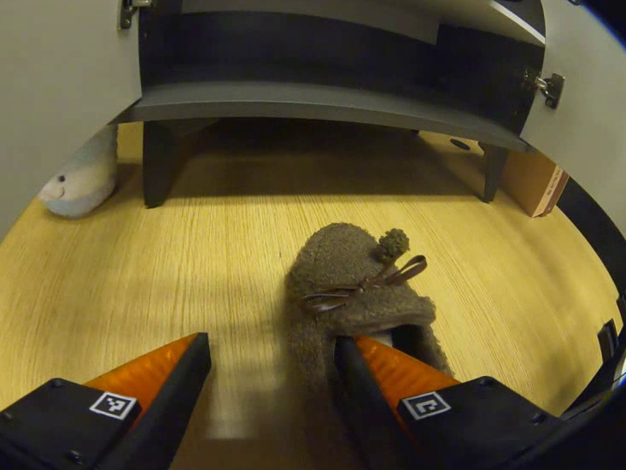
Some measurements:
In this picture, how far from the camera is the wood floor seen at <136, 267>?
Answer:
about 211 mm
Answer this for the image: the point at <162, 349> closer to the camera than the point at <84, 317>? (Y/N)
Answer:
Y
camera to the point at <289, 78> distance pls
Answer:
about 265 mm
